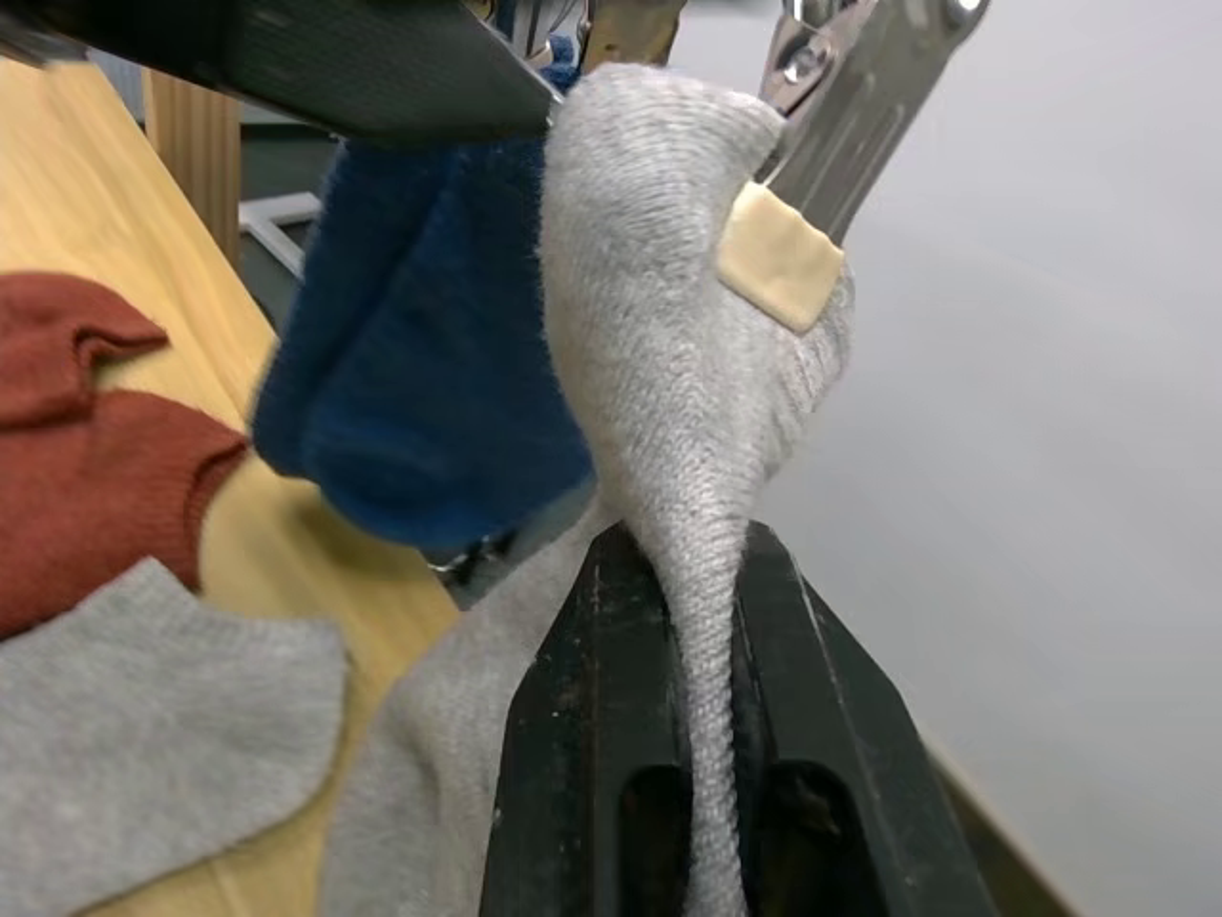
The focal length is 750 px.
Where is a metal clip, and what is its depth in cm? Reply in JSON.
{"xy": [854, 67], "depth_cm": 9.1}
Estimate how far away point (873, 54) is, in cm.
8.9
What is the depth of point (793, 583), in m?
0.073
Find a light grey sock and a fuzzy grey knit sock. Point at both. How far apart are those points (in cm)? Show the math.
Light grey sock: at (172, 725), depth ≈ 20.4 cm
Fuzzy grey knit sock: at (690, 390), depth ≈ 7.5 cm
Difference across the image ≈ 15.2 cm
Depth difference = 20.4 - 7.5 = 12.9 cm
Total distance = √(difference across the image² + depth difference²) = √(15.2² + 12.9²) = 19.9 cm
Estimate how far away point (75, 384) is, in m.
0.263
